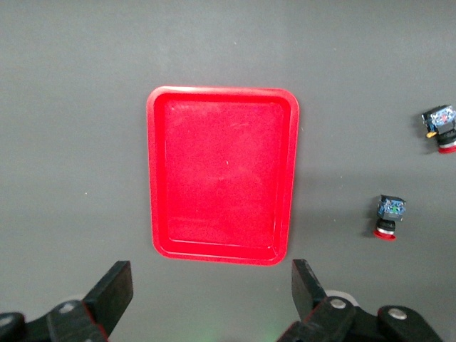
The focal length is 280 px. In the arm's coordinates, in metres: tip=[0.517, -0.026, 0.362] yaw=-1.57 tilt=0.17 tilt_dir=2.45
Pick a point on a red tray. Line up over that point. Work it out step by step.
Red tray: at (222, 142)
Going straight down, the gripper lands at: (245, 164)
Gap right in the image ~ -0.042 m
Gap up in the image ~ 0.042 m
Image right, in the arm's axes = (cos(yaw), sin(yaw)) = (cos(-1.57), sin(-1.57)) = (0.001, -1.000)
Image up, in the arm's axes = (-sin(yaw), cos(yaw)) = (1.000, 0.001)
Move = gap right * image right + gap up * image up = -0.042 * (0.001, -1.000) + 0.042 * (1.000, 0.001) = (0.042, 0.042) m
Goal = tip + move = (0.517, -0.026) + (0.042, 0.042) = (0.559, 0.016) m
Length of the move = sqrt(0.042**2 + 0.042**2) = 0.059 m
Lined up before the move (within 0.02 m)? 0.059 >= 0.02, so no
